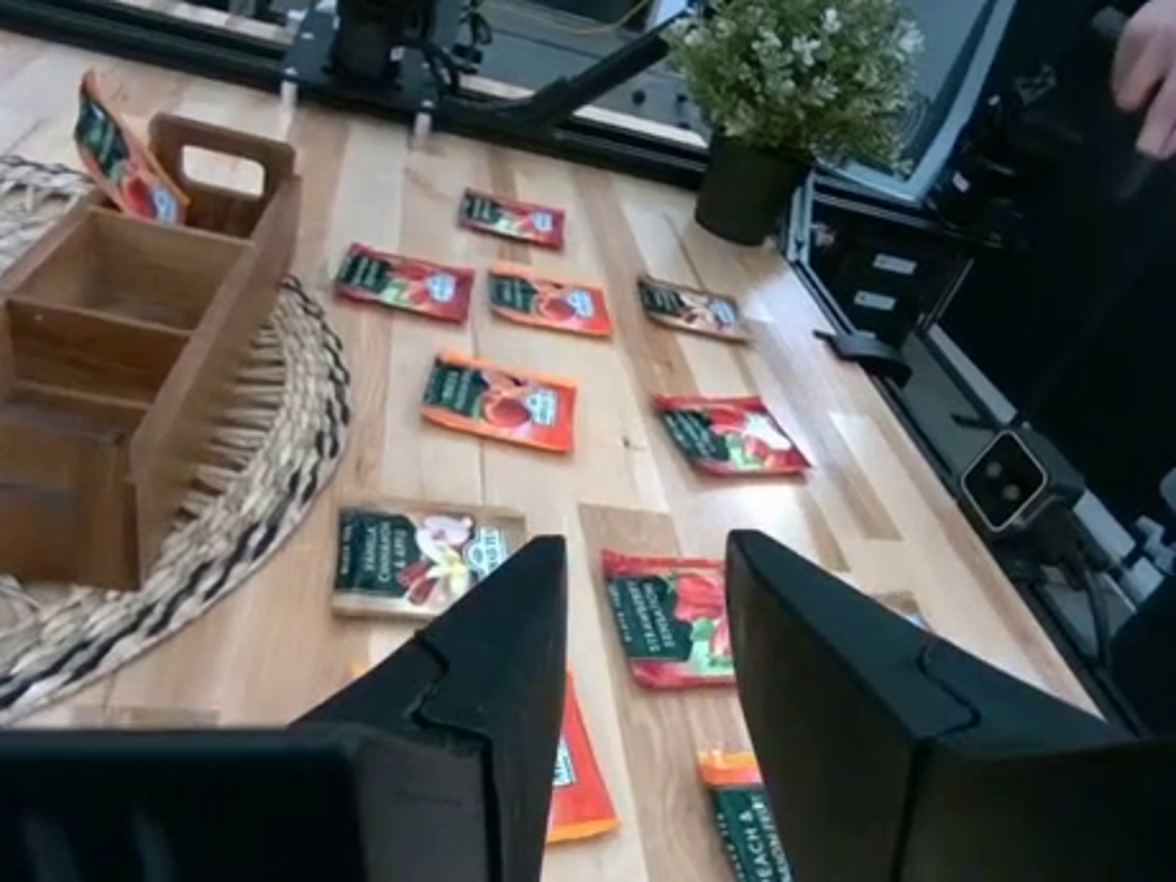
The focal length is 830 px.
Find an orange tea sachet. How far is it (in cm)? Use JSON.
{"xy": [489, 400], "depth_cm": 41.3}
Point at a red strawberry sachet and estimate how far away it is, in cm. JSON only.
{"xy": [665, 591], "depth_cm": 34.5}
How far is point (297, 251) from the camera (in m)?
0.478
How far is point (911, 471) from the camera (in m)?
0.481
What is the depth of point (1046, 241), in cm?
230.2
